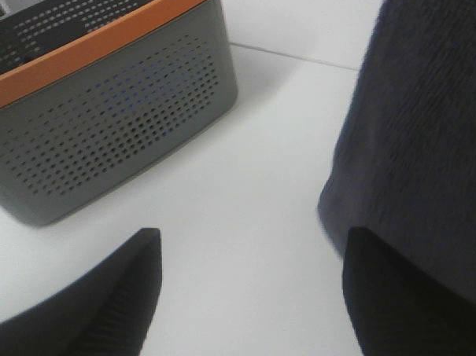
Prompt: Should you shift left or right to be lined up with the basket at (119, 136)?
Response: From what I can see, left.

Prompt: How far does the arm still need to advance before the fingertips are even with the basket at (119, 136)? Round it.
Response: Something like 32 cm.

